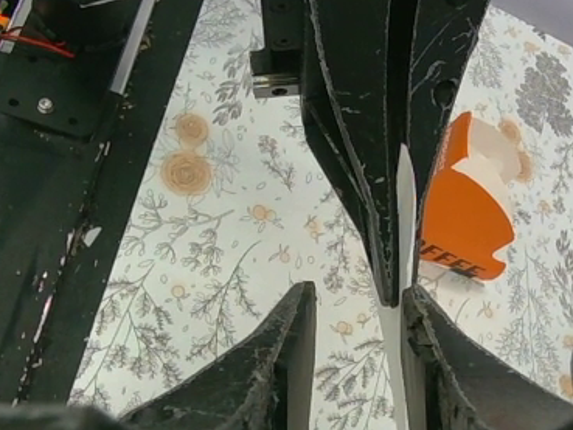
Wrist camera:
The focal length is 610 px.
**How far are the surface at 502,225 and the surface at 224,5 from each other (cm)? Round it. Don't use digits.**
Thirty-two centimetres.

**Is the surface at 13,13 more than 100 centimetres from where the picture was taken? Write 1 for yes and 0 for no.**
0

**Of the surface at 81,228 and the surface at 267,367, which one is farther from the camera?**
The surface at 81,228.

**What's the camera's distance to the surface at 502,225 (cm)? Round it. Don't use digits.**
Forty-six centimetres.

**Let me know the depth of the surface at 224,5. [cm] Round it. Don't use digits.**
Fifty-seven centimetres.

